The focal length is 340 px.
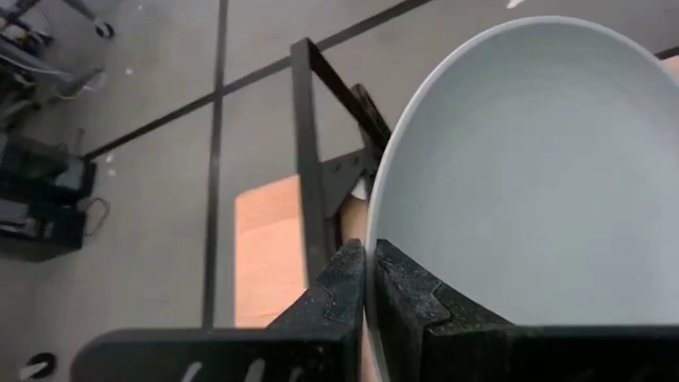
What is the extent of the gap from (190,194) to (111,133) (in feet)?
3.242

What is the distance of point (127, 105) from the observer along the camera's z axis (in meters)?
2.296

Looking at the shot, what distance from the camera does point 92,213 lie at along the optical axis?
6.988ft

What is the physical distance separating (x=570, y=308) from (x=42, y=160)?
2.721 metres

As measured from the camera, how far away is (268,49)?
6.078 ft

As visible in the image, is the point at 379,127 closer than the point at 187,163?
Yes

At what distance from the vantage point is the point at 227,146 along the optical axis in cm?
177.4

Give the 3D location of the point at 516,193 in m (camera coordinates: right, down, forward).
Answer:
(0.072, 0.000, 0.142)

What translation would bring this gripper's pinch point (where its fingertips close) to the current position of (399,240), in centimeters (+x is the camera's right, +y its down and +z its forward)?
(1.0, -0.3, 1.3)

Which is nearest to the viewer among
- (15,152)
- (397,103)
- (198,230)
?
(397,103)

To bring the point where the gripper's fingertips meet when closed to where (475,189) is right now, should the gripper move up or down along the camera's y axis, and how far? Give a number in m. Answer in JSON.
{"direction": "up", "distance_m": 0.021}

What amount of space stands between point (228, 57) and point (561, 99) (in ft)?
6.970

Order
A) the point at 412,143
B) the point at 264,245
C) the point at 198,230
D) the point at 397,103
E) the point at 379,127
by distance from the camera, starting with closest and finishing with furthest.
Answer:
the point at 412,143, the point at 379,127, the point at 264,245, the point at 397,103, the point at 198,230

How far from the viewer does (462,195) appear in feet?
0.444

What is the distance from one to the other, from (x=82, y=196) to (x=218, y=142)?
1.159 m

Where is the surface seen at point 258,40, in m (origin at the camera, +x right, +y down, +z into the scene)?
(-0.470, -0.858, 1.914)

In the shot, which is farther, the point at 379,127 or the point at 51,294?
the point at 51,294

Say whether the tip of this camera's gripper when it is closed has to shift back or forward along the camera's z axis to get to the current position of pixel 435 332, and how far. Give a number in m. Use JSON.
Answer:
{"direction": "back", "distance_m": 0.054}

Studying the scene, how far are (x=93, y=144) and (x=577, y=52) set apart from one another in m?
2.864

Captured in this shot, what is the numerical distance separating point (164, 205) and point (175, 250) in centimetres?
29.2

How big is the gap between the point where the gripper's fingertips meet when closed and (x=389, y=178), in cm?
2.6

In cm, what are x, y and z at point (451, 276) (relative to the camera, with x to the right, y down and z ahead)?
(4.2, 3.2, 13.2)

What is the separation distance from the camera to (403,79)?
1.423 m

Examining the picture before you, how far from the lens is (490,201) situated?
0.456 feet

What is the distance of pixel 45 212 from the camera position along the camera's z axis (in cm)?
201.5

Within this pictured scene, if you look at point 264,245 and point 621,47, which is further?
point 264,245

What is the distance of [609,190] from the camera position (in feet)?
0.492
